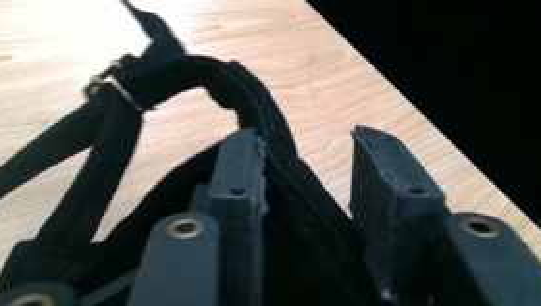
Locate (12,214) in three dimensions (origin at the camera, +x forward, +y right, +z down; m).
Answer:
(0.210, -0.130, 0.031)

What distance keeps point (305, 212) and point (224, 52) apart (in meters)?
0.286

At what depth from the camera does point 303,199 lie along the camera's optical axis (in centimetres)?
9.5

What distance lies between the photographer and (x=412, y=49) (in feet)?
2.769

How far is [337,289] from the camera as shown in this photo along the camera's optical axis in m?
0.085

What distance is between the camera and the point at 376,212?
0.086 metres

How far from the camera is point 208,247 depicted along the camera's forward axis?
0.217 ft

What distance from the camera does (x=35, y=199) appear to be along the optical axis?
0.219 metres

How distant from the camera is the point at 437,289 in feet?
0.253

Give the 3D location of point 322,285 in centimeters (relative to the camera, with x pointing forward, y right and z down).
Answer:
(8.7, 1.1, 2.7)

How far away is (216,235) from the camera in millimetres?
69

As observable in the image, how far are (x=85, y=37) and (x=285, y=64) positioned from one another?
0.551 feet

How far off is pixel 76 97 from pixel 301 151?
0.160m

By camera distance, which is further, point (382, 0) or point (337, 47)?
point (382, 0)

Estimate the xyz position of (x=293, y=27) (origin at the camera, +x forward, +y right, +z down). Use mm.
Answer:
(424, 24, -128)

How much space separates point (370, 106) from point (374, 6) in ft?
1.948

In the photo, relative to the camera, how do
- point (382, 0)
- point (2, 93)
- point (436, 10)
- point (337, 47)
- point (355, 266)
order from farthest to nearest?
1. point (382, 0)
2. point (436, 10)
3. point (337, 47)
4. point (2, 93)
5. point (355, 266)

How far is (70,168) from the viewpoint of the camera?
0.238 m

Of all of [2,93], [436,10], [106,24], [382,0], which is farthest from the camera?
[382,0]

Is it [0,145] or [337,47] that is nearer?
[0,145]

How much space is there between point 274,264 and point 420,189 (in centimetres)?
3.5

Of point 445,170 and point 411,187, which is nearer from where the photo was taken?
point 411,187

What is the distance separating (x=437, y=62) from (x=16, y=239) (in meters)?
0.787
